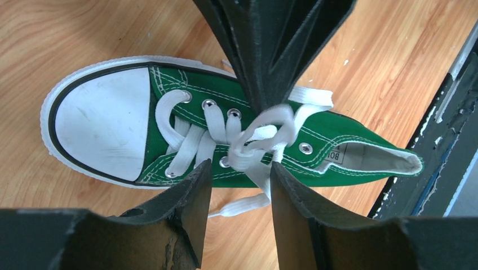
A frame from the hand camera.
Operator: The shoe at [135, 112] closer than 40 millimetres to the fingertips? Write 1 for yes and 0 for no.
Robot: 0
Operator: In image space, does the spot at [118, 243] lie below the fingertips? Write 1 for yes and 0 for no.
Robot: 1
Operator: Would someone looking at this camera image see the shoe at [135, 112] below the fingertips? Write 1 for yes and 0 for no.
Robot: 0
